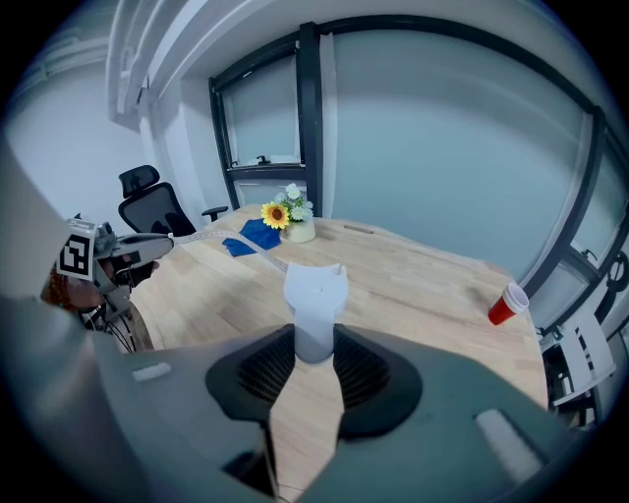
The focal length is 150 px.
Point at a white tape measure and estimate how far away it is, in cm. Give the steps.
Location: (314, 296)
Edge pixels: (314, 364), (316, 267)
Apparent size = √((316 - 314)² + (364 - 267)²) = 97 px
Real size ≈ 7.8 cm
Distance = focal length × real size / apparent size = 150 × 7.8 / 97 = 12.1 cm
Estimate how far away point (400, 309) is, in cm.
28.8
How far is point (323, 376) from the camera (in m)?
0.201
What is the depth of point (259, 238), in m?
0.503
